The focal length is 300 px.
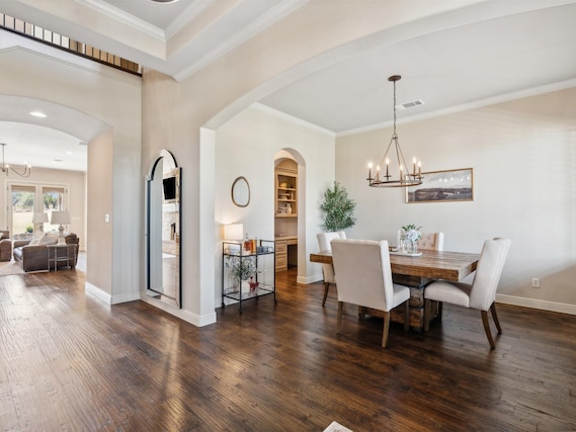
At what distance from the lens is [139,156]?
436 cm

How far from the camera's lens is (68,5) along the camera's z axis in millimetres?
2458

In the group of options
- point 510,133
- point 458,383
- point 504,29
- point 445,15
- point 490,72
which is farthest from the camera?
point 510,133

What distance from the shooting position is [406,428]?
1.76 m

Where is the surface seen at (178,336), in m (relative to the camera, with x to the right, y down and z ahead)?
(-1.13, 1.23, 3.00)

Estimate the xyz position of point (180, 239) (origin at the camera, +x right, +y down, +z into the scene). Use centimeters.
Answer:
(-130, 28, 355)

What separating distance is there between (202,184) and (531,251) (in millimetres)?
4371

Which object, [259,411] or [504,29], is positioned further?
[504,29]

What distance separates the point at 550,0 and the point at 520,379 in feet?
8.13

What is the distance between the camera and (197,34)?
278cm

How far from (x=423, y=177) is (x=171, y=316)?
434 cm

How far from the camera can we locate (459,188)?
4.70 meters

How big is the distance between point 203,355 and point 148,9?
3222 mm

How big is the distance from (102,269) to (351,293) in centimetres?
363

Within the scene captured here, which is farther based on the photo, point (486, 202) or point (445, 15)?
point (486, 202)

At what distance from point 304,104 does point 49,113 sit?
11.7ft

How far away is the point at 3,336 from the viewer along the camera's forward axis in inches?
114

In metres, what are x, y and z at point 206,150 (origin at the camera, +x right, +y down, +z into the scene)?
(-0.94, -0.75, 3.36)

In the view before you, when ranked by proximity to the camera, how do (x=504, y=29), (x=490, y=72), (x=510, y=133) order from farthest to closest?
(x=510, y=133) > (x=490, y=72) > (x=504, y=29)

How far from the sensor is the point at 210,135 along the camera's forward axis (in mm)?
3404

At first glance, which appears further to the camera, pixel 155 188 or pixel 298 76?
pixel 155 188

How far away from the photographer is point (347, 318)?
3.64 metres

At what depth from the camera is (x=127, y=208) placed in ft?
13.9
